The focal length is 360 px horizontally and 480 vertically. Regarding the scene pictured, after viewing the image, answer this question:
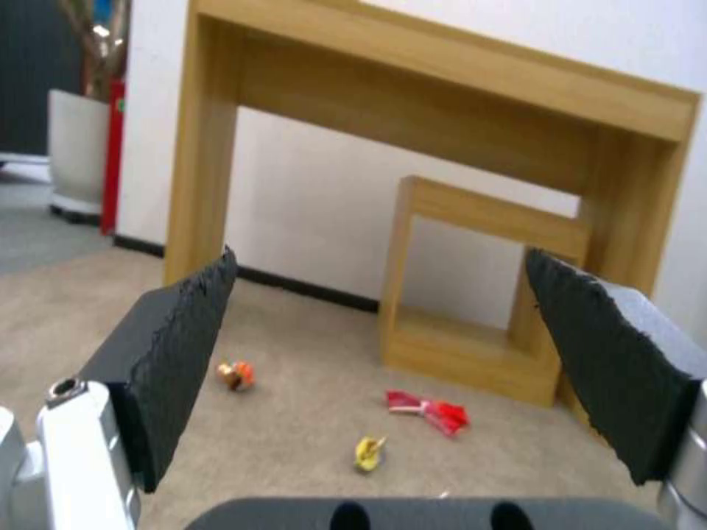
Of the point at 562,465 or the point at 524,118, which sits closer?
the point at 562,465

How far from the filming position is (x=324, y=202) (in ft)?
5.24

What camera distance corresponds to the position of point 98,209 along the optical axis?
178.5 centimetres

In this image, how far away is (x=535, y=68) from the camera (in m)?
0.95

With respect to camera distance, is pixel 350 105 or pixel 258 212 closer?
pixel 350 105

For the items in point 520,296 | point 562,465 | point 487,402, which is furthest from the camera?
point 520,296

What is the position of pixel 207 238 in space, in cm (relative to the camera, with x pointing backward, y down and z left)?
(-118.5, -5.9, 49.1)

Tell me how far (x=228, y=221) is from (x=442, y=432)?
3.781ft

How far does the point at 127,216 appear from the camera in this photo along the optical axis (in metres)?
1.58

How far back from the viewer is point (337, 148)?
62.21 inches

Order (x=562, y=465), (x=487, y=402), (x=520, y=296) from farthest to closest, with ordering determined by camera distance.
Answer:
(x=520, y=296), (x=487, y=402), (x=562, y=465)

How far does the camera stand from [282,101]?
1280 mm

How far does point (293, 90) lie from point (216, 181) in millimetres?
362

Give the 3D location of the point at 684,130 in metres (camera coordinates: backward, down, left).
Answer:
(-0.950, -0.262, -0.882)

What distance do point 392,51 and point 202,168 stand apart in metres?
0.61

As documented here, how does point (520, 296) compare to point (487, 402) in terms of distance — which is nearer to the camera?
point (487, 402)

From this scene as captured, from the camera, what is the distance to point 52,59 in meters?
2.25

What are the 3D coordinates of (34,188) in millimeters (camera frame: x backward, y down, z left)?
(-2195, -336, 1985)

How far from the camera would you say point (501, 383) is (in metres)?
1.16

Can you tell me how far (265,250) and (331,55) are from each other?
27.71 inches

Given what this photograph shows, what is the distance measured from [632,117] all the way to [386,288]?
839 millimetres

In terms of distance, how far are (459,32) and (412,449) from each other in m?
0.80

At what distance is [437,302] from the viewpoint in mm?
1624
